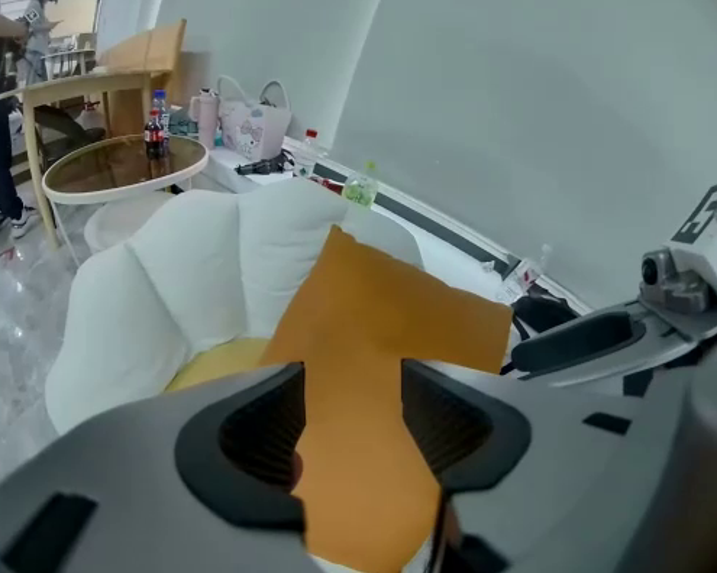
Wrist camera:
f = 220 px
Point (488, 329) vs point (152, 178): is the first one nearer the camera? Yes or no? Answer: yes
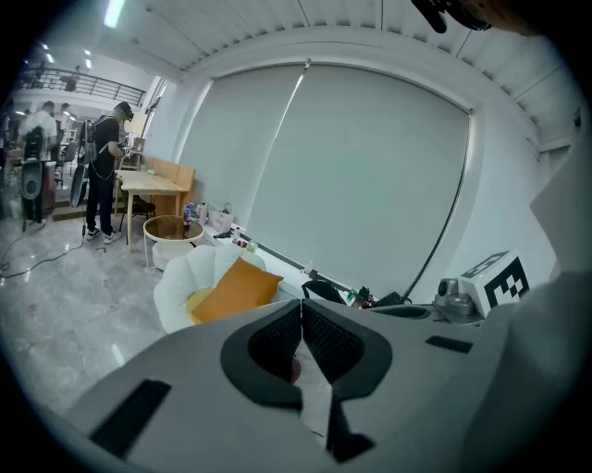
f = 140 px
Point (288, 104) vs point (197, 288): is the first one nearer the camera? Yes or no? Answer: no
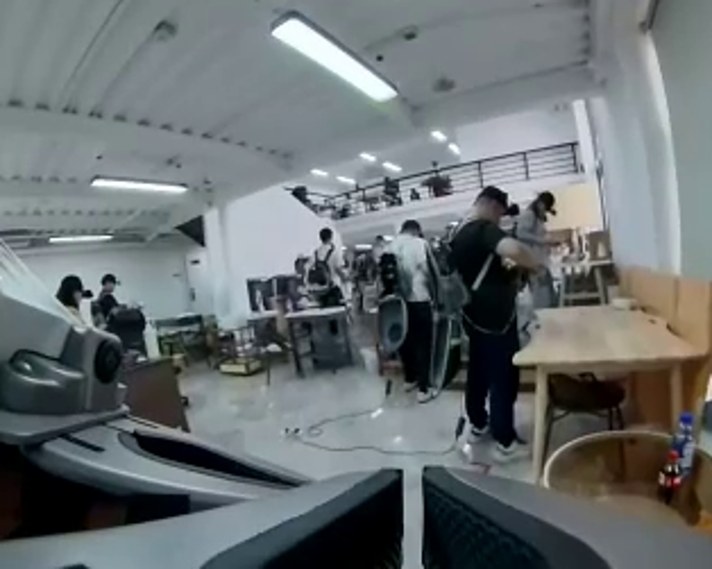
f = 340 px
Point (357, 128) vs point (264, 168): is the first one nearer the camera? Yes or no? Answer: yes
